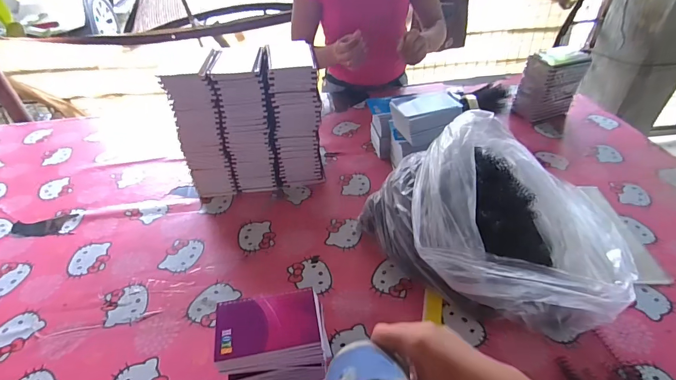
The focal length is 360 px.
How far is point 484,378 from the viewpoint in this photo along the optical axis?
1.010 feet

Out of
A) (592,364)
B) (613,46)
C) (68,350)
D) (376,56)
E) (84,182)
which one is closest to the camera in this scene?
(592,364)

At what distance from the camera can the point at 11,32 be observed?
1847 millimetres

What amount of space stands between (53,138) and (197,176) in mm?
572

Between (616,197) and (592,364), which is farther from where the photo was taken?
(616,197)

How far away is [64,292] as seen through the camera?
65.3 centimetres

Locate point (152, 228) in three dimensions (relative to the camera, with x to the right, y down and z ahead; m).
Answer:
(-0.392, 0.080, 0.766)

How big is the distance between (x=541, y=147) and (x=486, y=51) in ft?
3.732

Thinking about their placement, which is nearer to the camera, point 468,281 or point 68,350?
point 468,281

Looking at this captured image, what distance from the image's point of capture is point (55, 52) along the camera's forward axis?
1568 mm

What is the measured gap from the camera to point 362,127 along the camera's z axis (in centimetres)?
104.6

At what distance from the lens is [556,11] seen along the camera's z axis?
1.848 meters

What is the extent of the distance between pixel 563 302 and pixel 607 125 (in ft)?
2.601

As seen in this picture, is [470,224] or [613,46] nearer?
[470,224]

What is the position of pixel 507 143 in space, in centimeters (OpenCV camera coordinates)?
(31.4, -8.7, 67.6)

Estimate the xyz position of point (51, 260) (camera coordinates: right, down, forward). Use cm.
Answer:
(-55.6, 13.7, 70.5)

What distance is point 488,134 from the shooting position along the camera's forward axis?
68.1 centimetres

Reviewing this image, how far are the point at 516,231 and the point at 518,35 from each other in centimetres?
164.4

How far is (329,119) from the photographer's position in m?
1.086

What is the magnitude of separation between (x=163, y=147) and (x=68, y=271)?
46.1 centimetres

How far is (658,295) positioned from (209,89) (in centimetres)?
86.4

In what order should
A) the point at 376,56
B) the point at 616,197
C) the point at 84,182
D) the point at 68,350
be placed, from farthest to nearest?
the point at 376,56, the point at 84,182, the point at 616,197, the point at 68,350

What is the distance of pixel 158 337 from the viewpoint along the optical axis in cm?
57.9
